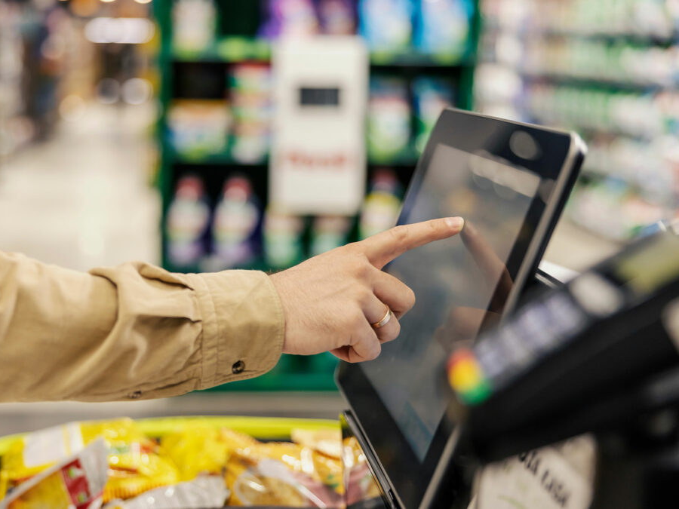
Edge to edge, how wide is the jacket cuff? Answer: 0.105 m
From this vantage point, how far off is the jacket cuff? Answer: 1.144 m
